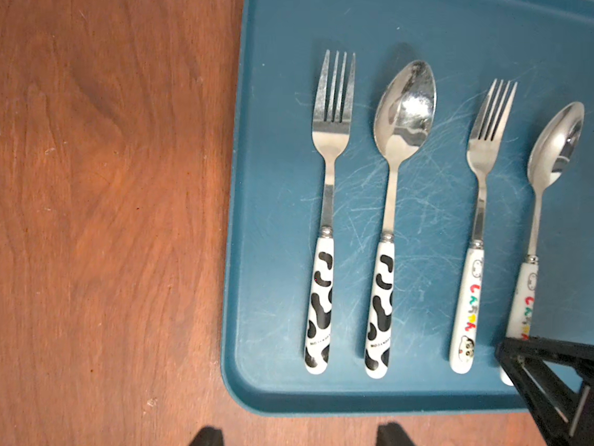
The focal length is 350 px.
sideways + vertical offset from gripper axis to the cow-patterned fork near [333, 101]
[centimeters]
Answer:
right by 1.7 cm; up by 5.6 cm
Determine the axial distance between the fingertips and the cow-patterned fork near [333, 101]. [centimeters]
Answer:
15.6 cm
